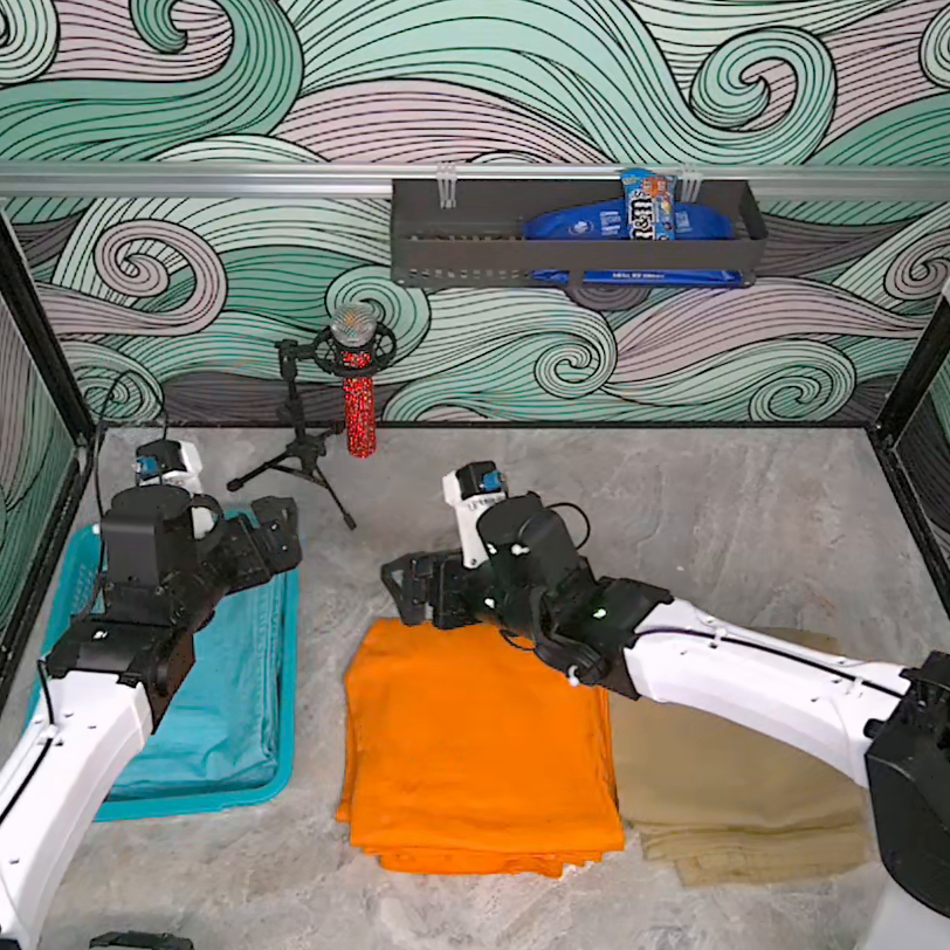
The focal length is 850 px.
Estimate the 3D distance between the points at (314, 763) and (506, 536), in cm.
41.8
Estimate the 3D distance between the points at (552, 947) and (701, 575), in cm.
48.0
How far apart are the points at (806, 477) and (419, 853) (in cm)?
73.2
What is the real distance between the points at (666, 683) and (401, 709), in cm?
40.4
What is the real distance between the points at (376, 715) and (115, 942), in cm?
33.6
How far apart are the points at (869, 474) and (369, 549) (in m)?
0.706
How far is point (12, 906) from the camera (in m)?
0.423
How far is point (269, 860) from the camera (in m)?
0.848
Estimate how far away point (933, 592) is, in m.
1.057
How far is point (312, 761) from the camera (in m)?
0.918
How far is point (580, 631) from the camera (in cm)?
63.4
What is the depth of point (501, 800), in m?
0.856
